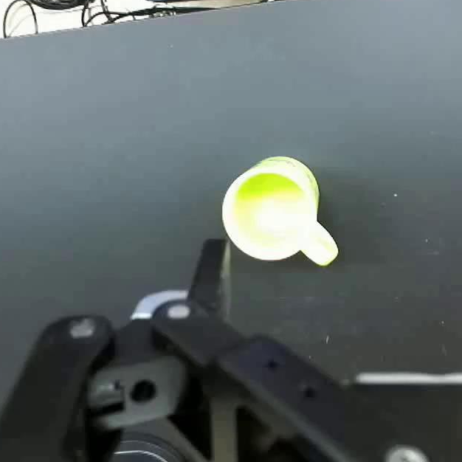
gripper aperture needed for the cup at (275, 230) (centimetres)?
9

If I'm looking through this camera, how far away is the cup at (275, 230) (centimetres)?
58

